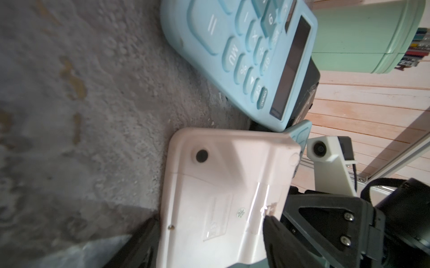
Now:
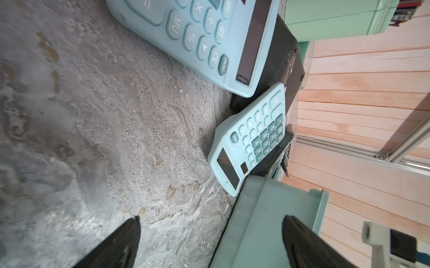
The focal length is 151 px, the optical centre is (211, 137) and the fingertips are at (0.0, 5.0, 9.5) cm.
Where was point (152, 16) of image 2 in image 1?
[213, 44]
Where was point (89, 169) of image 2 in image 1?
[103, 241]
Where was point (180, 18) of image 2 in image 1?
[238, 47]
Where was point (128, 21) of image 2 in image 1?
[186, 48]
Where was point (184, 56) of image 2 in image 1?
[231, 90]
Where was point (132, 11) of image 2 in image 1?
[194, 36]
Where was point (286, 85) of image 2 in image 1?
[301, 115]
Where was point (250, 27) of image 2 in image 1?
[288, 57]
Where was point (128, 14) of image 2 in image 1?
[189, 40]
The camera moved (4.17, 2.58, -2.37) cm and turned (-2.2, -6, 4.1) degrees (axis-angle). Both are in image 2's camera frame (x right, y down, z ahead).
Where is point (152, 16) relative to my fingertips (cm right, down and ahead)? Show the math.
Same point in image 1: (213, 44)
Lens distortion: small
With the camera's turn undone = (213, 44) rotated by (2.2, 6, -4.1) degrees = (222, 35)
Shift in x = 222 - 152 = 70 px
Pixels from centre = 222 - 211 = 11 px
Depth = (focal length * move right - pixels from centre * move ahead) / shift = (151 * 4.17 - 11 * (-2.37)) / 70 = (629.67 - (-26.07)) / 70 = 655.74 / 70 = 9.4 cm
Right of the camera ≈ -3.6 cm
Down from the camera ≈ -7.1 cm
Offset = (right, down, depth) - fingertips = (-3.6, -7.1, 9.4) - (0.0, 5.0, 9.5) = (-3.6, -12.1, -0.1) cm
Between the fingers? no
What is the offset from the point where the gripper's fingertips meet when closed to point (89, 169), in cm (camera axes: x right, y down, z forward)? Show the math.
Same point in image 1: (103, 241)
Lens distortion: small
With the camera's turn undone = (103, 241) rotated by (2.2, 6, -4.1) degrees = (134, 233)
Shift in y = 233 - 169 = 64 px
Pixels from centre = 233 - 137 = 96 px
Depth = (focal length * move down - pixels from centre * move ahead) / shift = (151 * 2.58 - 96 * (-2.37)) / 64 = (389.58 - (-227.52)) / 64 = 617.1 / 64 = 9.6 cm
Right of the camera = (x - centre x) * depth / focal length = (89 - 211) * 9.6 / 151 = -7.8 cm
Down from the camera = (y - centre y) * depth / focal length = (169 - 137) * 9.6 / 151 = 2.0 cm
Offset = (right, down, depth) - fingertips = (-7.8, 2.0, 9.6) - (0.0, 5.0, 9.5) = (-7.8, -3.0, 0.1) cm
Between the fingers? no
